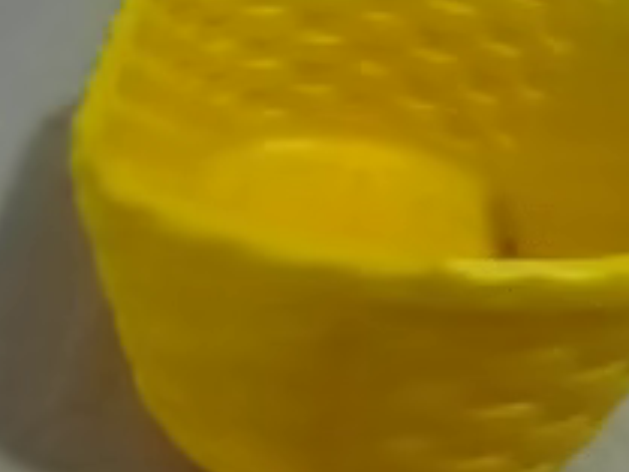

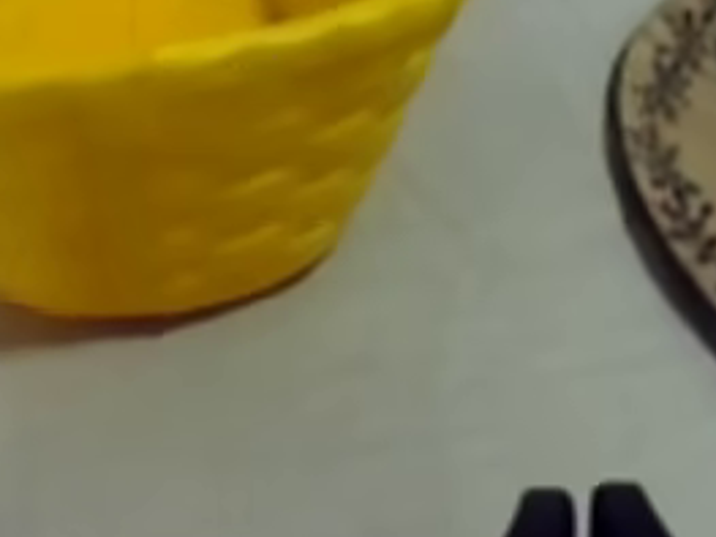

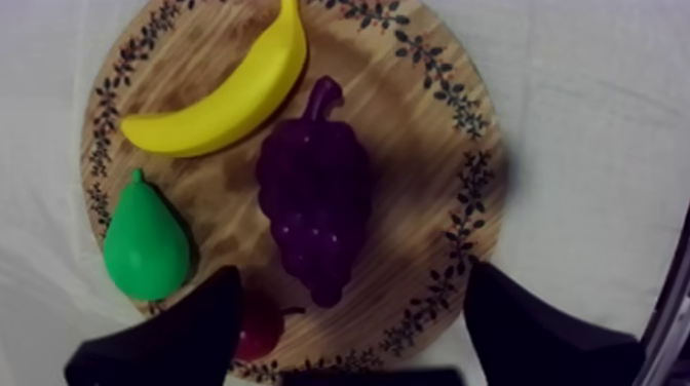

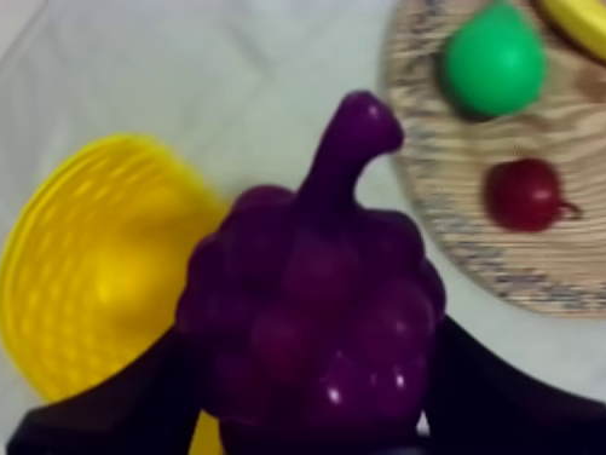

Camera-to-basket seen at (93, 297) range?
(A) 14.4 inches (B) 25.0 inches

A

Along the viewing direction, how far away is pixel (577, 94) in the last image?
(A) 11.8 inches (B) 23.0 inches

A

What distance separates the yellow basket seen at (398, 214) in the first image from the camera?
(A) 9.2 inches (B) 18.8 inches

B

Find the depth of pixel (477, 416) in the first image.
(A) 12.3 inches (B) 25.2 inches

A

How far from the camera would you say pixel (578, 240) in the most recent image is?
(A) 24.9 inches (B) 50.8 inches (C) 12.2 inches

C

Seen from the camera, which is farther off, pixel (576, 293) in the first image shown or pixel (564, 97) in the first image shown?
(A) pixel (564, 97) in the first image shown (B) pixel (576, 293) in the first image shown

A

